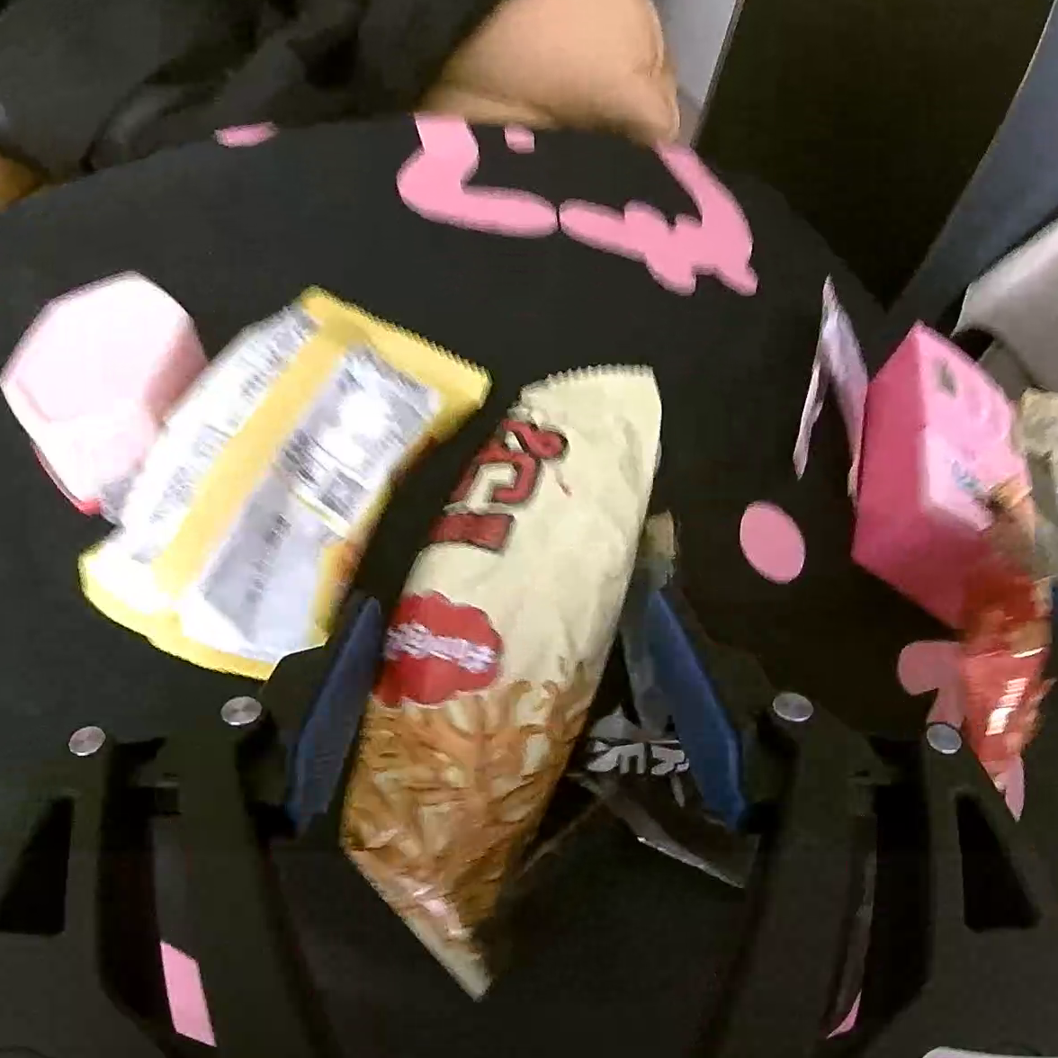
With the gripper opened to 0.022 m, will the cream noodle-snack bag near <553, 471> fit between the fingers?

No

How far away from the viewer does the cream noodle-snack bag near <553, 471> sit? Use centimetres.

13.1

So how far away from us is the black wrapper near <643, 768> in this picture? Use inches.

4.6

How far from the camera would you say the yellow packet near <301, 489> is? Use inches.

5.1

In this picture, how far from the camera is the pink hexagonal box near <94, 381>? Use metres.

0.115

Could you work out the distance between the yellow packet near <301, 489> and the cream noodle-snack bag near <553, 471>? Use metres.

0.062

